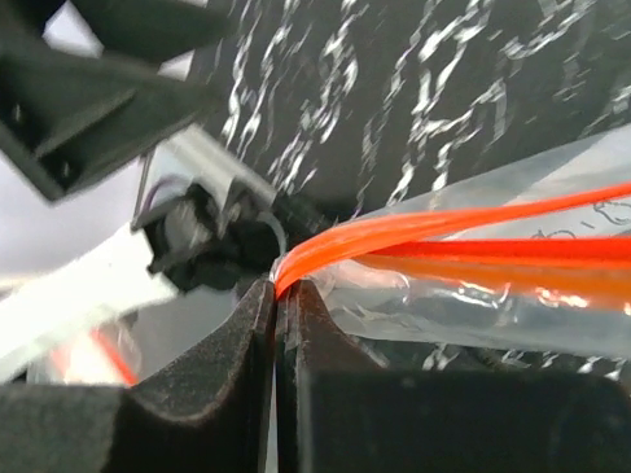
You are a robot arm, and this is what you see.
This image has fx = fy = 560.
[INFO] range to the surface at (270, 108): 60.3 cm
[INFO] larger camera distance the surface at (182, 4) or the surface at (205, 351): The surface at (182, 4)
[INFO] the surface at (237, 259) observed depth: 51.8 cm
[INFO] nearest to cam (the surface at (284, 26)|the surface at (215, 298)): The surface at (284, 26)
